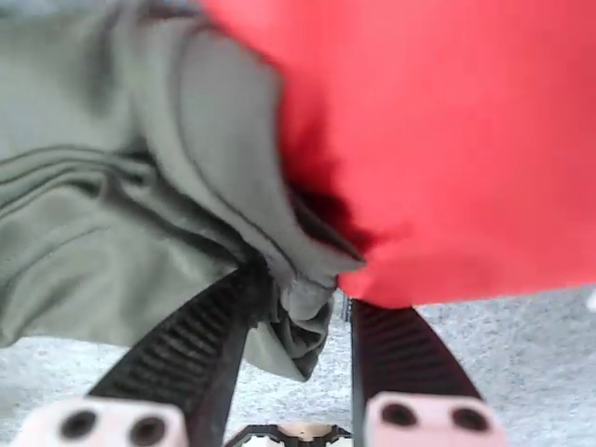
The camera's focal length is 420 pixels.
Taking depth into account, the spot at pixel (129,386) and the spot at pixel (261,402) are 16.7 cm apart.
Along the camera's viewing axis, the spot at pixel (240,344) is 10.8 cm out.
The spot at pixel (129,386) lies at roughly 8.3 cm from the camera.
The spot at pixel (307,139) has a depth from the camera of 8.8 cm.
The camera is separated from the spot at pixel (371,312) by 10.7 cm.
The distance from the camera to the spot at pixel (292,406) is 23.7 cm.
